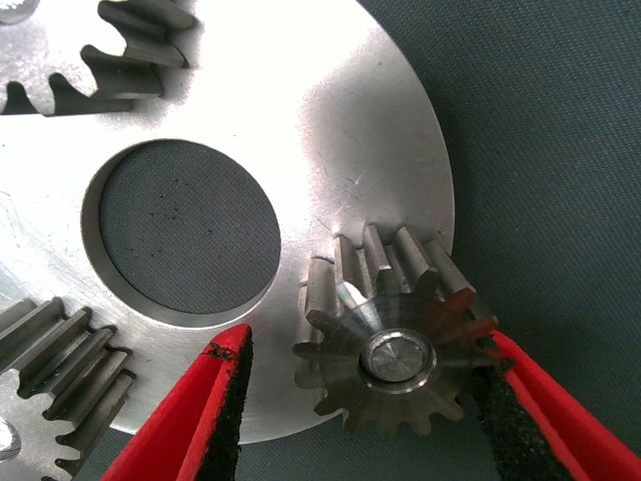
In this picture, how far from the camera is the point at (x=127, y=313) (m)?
0.104 meters
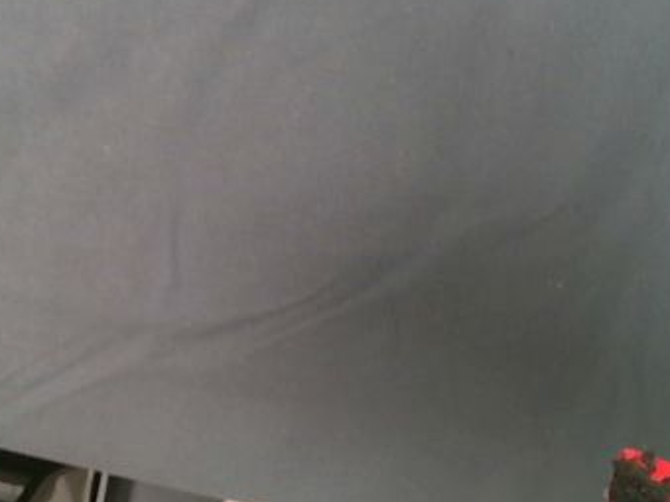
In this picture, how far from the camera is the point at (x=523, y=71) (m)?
0.237 meters
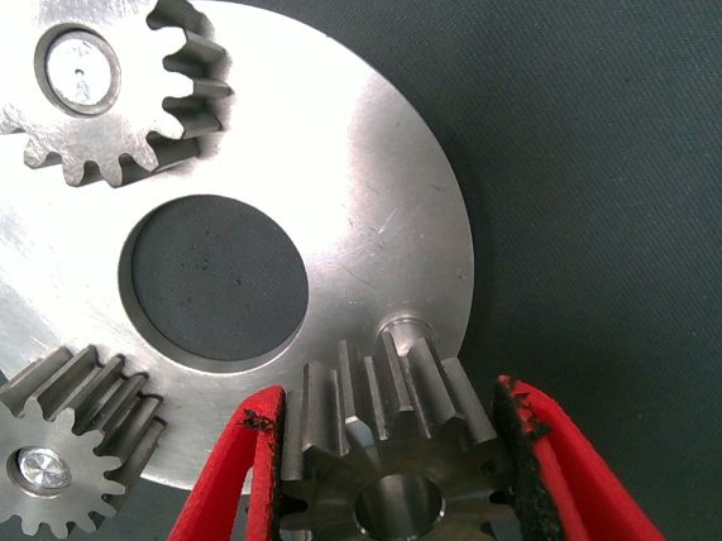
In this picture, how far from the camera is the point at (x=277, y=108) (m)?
0.114 meters
